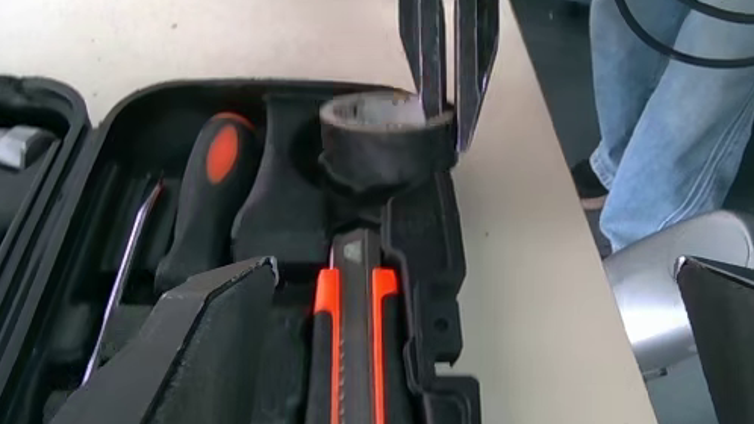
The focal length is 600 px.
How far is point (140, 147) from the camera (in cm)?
25.1
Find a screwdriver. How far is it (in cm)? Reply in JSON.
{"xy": [223, 162], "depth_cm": 23.4}
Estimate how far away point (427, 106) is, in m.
0.233
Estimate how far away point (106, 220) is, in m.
0.224
